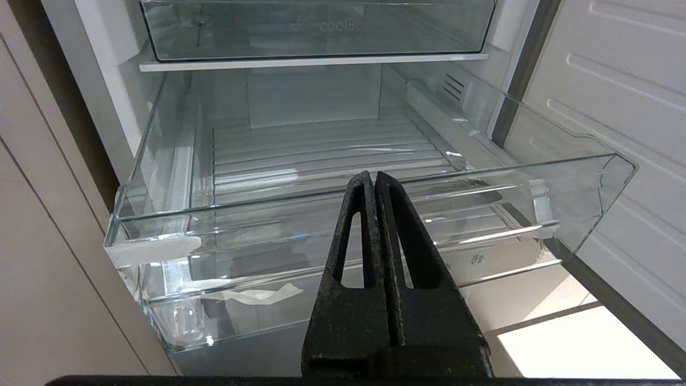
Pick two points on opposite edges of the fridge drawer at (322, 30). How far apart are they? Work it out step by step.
True size ≈ 41.5 cm
Opposite edges: (148, 30), (486, 30)
Size in the image = 486 - 148 = 338 px
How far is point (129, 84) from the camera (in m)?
0.379
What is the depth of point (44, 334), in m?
0.572
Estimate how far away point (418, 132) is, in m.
0.584
